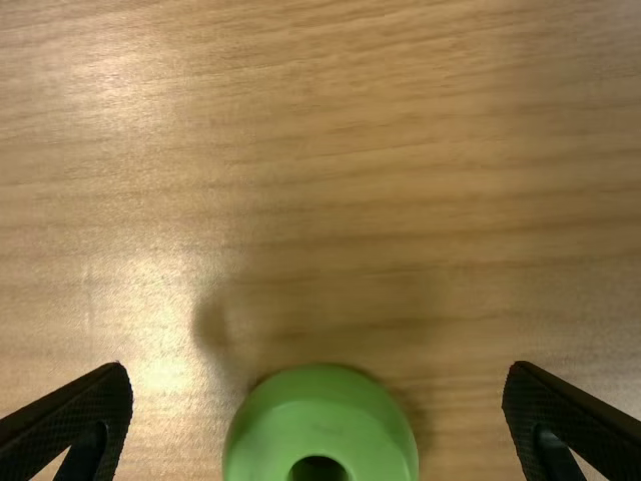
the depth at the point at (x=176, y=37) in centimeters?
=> Close to 10.8 cm.
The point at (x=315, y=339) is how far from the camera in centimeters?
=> The point at (x=315, y=339) sits about 11.6 cm away.
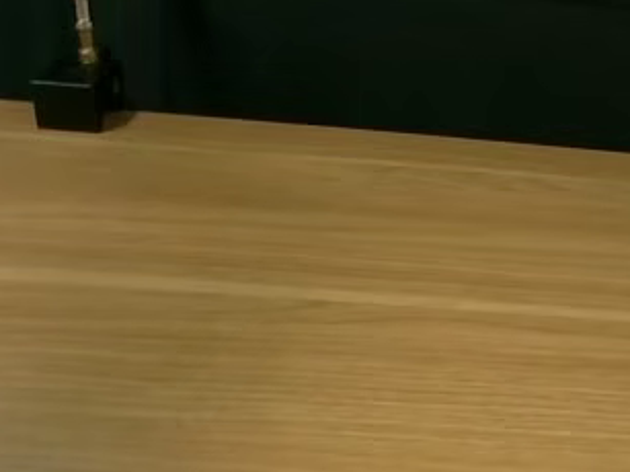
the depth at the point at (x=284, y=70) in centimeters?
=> Close to 70.7 cm.
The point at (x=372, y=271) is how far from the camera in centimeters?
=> The point at (x=372, y=271) sits about 44.0 cm away.
